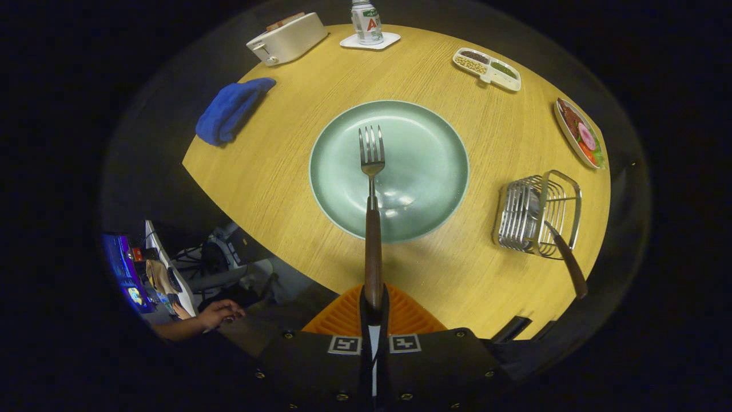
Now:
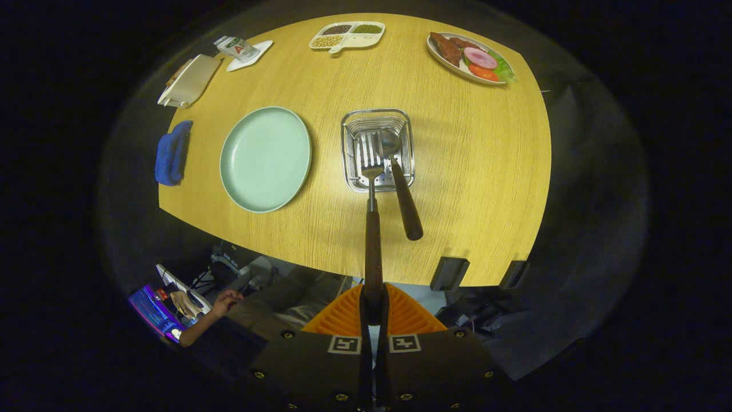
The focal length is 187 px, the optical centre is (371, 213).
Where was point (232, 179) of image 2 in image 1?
[321, 169]
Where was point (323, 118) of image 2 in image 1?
[472, 150]
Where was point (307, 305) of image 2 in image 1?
hidden
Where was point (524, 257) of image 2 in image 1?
[556, 318]
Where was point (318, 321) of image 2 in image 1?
on the gripper
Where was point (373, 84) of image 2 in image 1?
[518, 135]
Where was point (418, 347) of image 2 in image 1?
on the gripper
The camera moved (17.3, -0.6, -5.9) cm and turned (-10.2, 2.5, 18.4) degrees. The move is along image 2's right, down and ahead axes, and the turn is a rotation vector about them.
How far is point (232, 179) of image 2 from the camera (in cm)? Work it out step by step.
Same point in image 1: (321, 169)
Lens distortion: too large to triangulate
Depth ≈ 29.6 cm
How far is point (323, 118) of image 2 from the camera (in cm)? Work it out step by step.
Same point in image 1: (472, 150)
Lens distortion: too large to triangulate
Depth ≈ 27.3 cm
